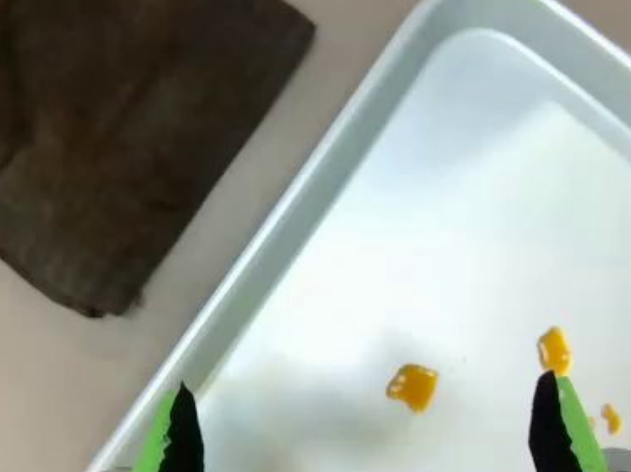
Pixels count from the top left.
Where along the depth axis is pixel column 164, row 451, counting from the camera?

4.3 inches

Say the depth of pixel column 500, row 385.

9.8 inches

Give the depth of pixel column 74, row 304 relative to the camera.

9.0 inches

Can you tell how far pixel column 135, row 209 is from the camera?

9.3 inches

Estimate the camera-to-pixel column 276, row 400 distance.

9.4 inches

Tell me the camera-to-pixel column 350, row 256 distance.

9.8 inches

